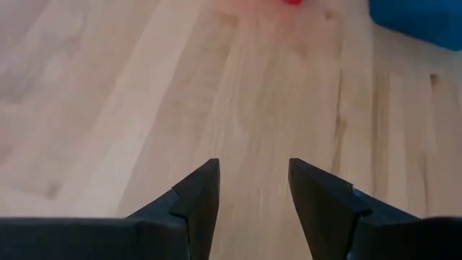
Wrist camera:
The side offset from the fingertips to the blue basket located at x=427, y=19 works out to 256 millimetres right.
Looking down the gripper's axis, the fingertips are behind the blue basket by 256 millimetres.
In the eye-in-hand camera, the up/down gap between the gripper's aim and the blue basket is 93 millimetres up.
